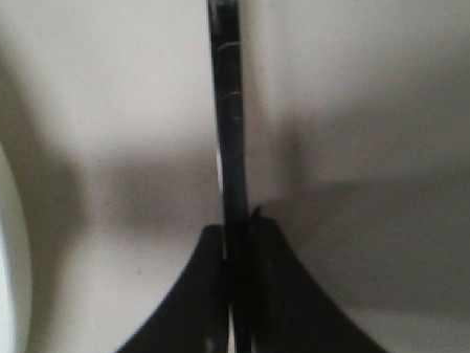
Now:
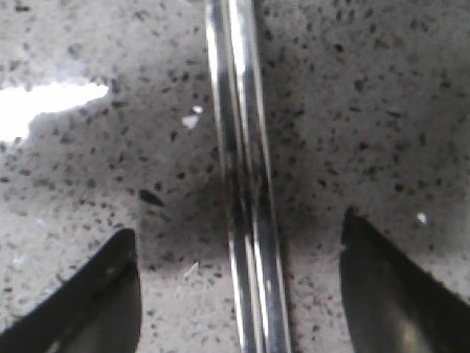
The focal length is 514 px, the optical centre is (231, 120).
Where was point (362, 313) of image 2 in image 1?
on the gripper
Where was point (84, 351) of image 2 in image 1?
on the gripper
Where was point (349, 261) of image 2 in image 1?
on the gripper
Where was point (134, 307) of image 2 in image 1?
on the gripper
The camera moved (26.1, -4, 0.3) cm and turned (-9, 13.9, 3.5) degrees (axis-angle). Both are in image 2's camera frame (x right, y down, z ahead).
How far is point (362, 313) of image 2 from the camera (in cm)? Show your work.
In image 1: it moves with the camera, so can't triangulate
Estimated depth ~ 9.9 cm
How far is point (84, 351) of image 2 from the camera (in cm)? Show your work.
In image 1: it moves with the camera, so can't triangulate
Estimated depth ~ 7.6 cm
